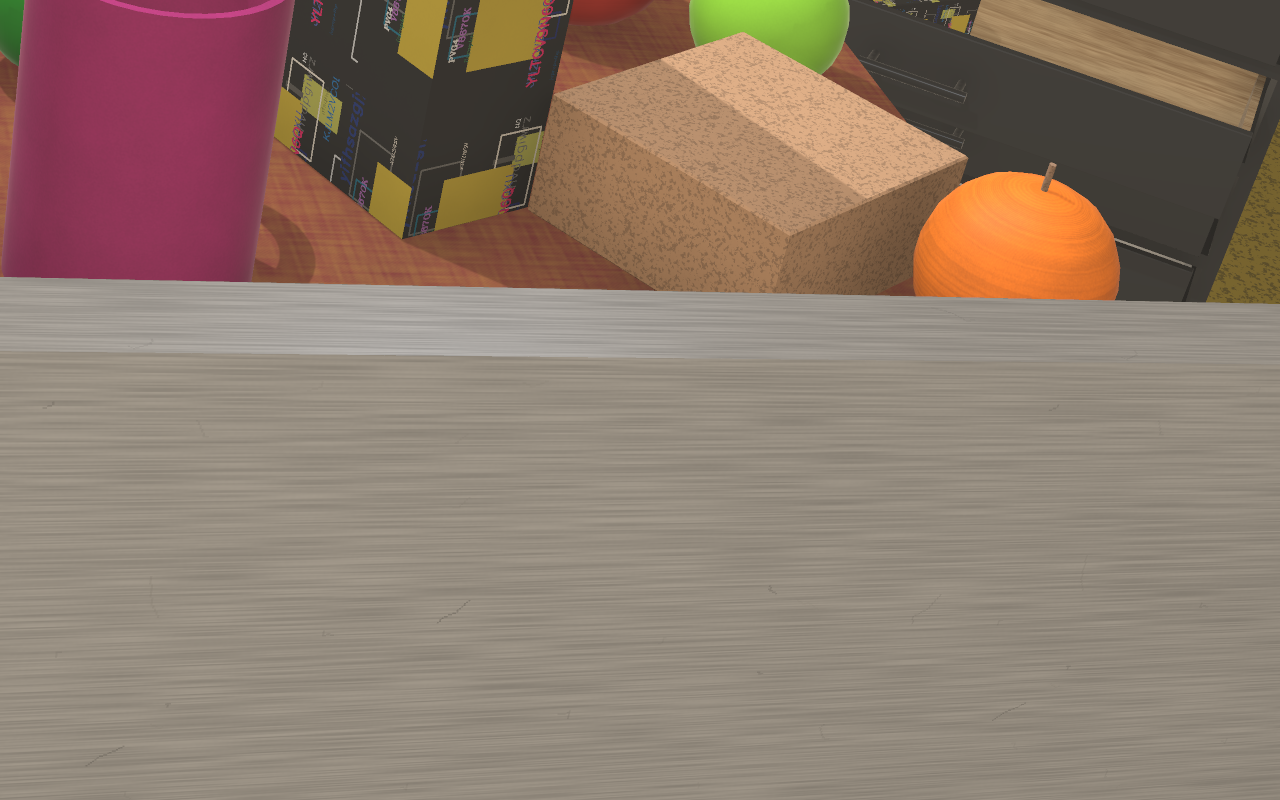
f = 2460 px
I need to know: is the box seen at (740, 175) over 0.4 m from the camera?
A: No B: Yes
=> B
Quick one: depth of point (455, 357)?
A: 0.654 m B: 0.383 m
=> B
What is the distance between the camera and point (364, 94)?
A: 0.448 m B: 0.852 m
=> B
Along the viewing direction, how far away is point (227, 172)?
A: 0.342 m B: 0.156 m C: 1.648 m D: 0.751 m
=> D
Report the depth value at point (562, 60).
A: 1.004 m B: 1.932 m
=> A
